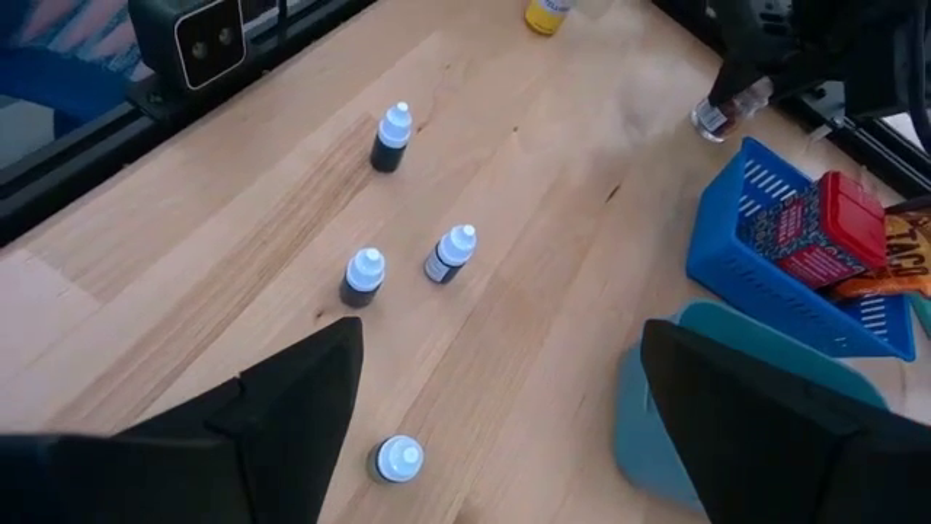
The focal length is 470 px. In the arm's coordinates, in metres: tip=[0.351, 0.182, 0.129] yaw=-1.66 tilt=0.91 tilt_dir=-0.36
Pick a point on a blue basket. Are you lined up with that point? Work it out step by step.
Blue basket: pixel (864, 328)
Where the gripper would land, going straight down: (386, 432)
Error right in the image ≈ 0.290 m
Error up in the image ≈ 0.070 m
Image right, in the arm's axes = (cos(yaw), sin(yaw)) = (cos(-1.66), sin(-1.66)) = (-0.089, -0.996)
Image up, in the arm's axes = (-sin(yaw), cos(yaw)) = (0.996, -0.089)
Move = error right × image right + error up × image up = 0.290 × (-0.089, -0.996) + 0.070 × (0.996, -0.089) = (0.044, -0.295) m
New position = tip + move = (0.351, 0.182) + (0.044, -0.295) = (0.395, -0.113) m
Distance to move = √(0.044² + (-0.295)²) = 0.298 m
Lined up (within 0.02 m)? 0.298 ≥ 0.02, so no
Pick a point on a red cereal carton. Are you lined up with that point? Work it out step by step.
Red cereal carton: pixel (816, 233)
Where the gripper would land, going straight down: (386, 432)
Error right in the image ≈ 0.243 m
Error up in the image ≈ 0.118 m
Image right, in the arm's axes = (cos(yaw), sin(yaw)) = (cos(-1.66), sin(-1.66)) = (-0.089, -0.996)
Image up, in the arm's axes = (-sin(yaw), cos(yaw)) = (0.996, -0.089)
Move = error right × image right + error up × image up = 0.243 × (-0.089, -0.996) + 0.118 × (0.996, -0.089) = (0.096, -0.253) m
New position = tip + move = (0.351, 0.182) + (0.096, -0.253) = (0.447, -0.071) m
Distance to move = √(0.096² + (-0.253)²) = 0.271 m
Lined up (within 0.02 m)? 0.271 ≥ 0.02, so no
